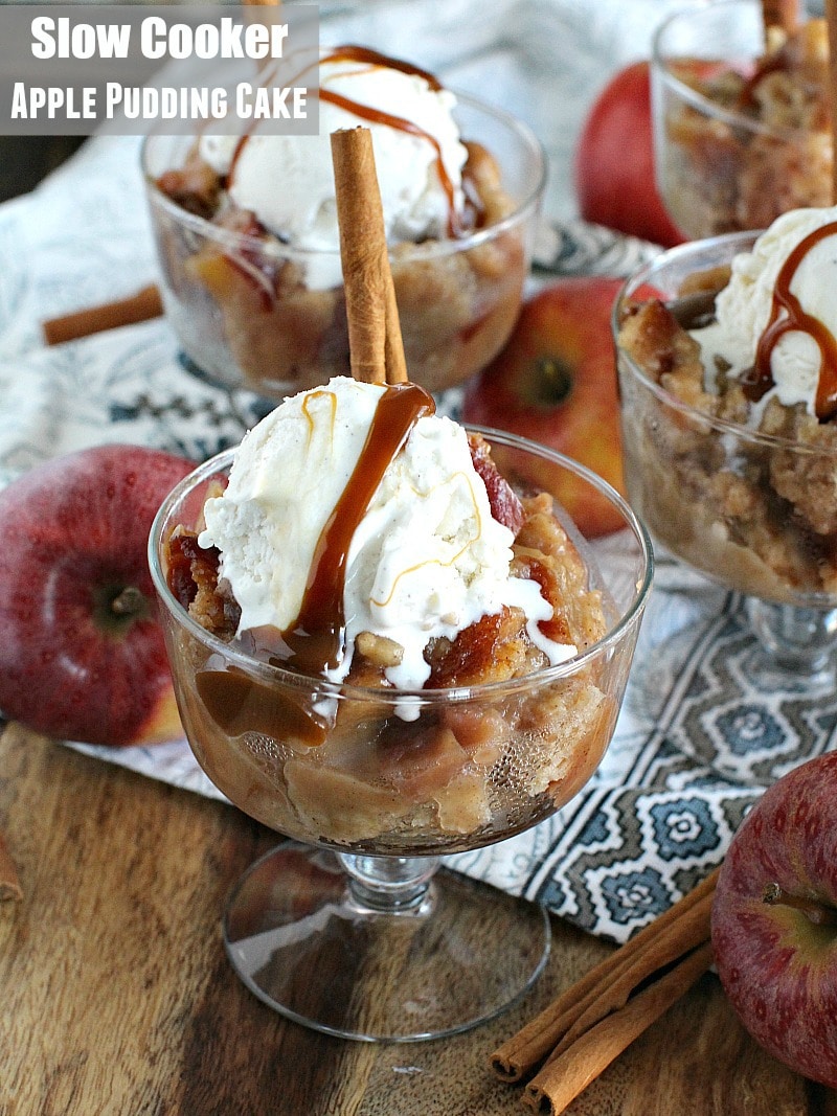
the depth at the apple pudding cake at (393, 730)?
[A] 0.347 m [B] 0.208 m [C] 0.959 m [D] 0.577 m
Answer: [A]
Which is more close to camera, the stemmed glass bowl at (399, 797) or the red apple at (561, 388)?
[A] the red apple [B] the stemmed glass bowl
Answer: [B]
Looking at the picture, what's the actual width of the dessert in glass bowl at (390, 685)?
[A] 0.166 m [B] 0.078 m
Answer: [B]
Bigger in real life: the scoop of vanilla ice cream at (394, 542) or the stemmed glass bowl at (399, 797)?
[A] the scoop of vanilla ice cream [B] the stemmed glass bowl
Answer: [B]
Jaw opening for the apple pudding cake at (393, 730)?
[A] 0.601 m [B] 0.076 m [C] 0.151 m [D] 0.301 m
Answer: [B]
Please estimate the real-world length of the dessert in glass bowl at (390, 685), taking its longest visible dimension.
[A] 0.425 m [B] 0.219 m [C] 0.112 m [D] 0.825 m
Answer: [C]
